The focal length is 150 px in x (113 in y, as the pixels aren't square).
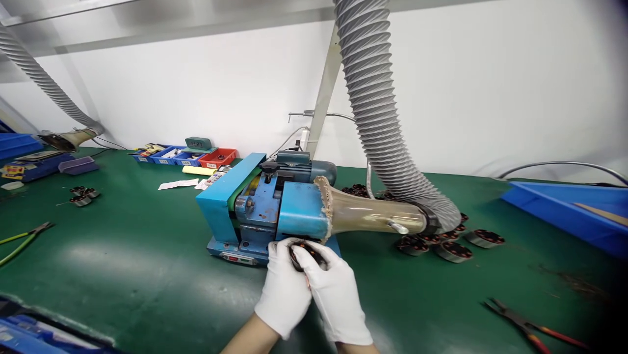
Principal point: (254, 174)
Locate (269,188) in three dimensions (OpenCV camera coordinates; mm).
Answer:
(33, 41, 325)

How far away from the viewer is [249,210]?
0.892 ft

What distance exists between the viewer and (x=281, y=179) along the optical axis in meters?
0.44

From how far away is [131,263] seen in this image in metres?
0.35

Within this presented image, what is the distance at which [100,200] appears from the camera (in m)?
0.58

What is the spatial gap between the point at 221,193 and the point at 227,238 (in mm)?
160

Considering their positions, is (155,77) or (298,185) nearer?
(298,185)

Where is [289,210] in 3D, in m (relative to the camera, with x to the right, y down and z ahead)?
(0.058, 0.078, 0.248)

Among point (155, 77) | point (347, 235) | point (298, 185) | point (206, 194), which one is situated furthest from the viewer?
point (155, 77)

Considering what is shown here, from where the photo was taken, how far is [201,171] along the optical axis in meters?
0.70

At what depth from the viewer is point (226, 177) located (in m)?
0.31

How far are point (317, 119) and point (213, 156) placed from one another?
1.890ft

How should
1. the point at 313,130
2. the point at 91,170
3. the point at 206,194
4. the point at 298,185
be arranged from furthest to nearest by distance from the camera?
the point at 91,170 → the point at 313,130 → the point at 298,185 → the point at 206,194

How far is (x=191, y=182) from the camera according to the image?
2.133 feet

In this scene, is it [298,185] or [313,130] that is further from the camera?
[313,130]

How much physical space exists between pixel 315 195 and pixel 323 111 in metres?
0.44

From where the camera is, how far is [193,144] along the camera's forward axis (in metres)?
0.86

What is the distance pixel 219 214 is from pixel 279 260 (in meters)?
0.13

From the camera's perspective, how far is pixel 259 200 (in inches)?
11.65

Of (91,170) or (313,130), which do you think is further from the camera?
(91,170)

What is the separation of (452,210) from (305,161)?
29.8 centimetres

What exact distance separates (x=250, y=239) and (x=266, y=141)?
642mm

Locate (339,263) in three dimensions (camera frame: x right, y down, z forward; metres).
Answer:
(0.116, 0.158, 0.205)
